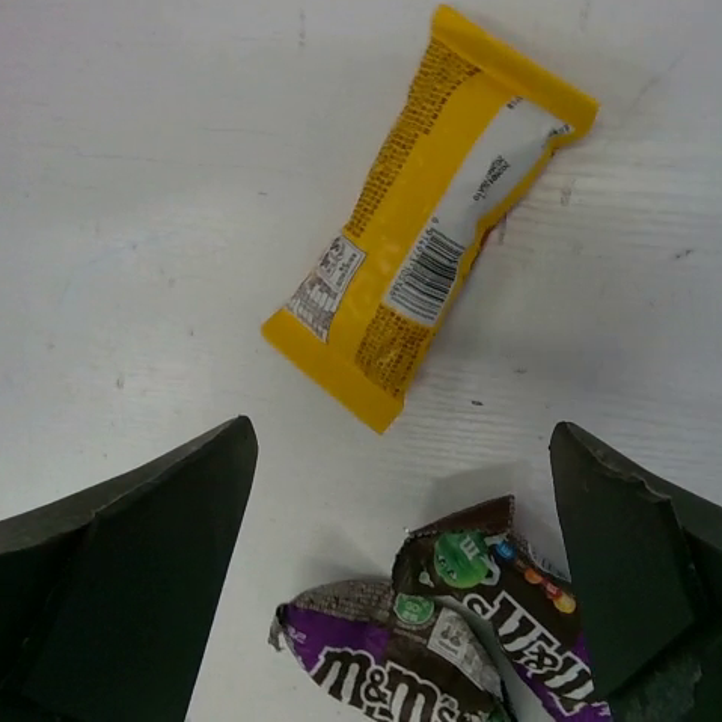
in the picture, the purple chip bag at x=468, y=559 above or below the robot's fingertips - below
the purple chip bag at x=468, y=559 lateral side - right
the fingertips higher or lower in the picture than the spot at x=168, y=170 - lower
